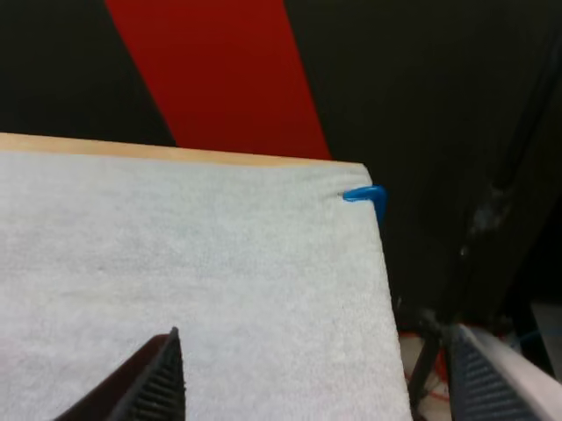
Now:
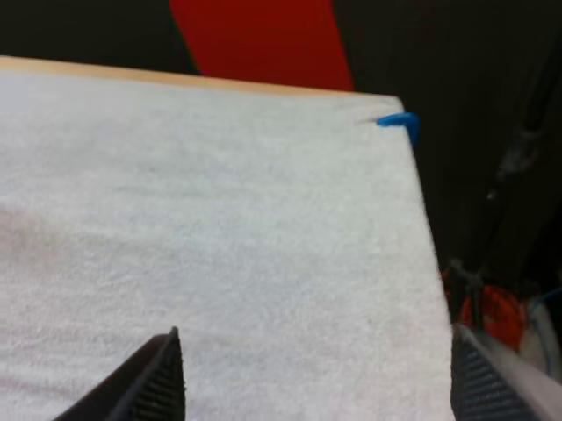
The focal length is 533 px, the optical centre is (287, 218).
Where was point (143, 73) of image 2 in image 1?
[97, 144]
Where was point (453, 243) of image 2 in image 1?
[427, 282]
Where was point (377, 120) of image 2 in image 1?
[343, 194]
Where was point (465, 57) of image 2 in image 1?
[434, 107]
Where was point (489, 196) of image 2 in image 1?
[462, 253]
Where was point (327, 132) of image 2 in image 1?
[292, 211]
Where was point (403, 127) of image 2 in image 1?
[370, 202]
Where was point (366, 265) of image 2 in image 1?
[331, 378]
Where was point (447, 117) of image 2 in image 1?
[417, 164]
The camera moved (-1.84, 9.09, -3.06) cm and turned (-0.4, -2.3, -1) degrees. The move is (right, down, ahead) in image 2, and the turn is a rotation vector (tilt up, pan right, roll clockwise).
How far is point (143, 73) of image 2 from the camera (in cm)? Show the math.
In image 1: (97, 144)
Lens distortion: small
With the camera's turn undone = (97, 144) rotated by (0.4, 2.3, 1) degrees = (122, 138)
Disparity in y = 138 - 73 = 65 px
Pixels from centre = 138 - 218 = -80 px
Depth = (focal length * move down - pixels from centre * move ahead) / disparity = (533 * 9.09 - (-80) * (-3.06)) / 65 = (4844.97 - 244.8) / 65 = 4600.17 / 65 = 70.8 cm
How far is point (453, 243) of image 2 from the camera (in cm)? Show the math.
In image 1: (427, 282)
Lens distortion: small
With the camera's turn undone = (427, 282) rotated by (0.4, 2.3, 1) degrees = (449, 282)
Disparity in y = 282 - 243 = 39 px
Pixels from centre = 282 - 218 = 64 px
Depth = (focal length * move down - pixels from centre * move ahead) / disparity = (533 * 9.09 - 64 * (-3.06)) / 39 = (4844.97 - (-195.84)) / 39 = 5040.81 / 39 = 129.3 cm
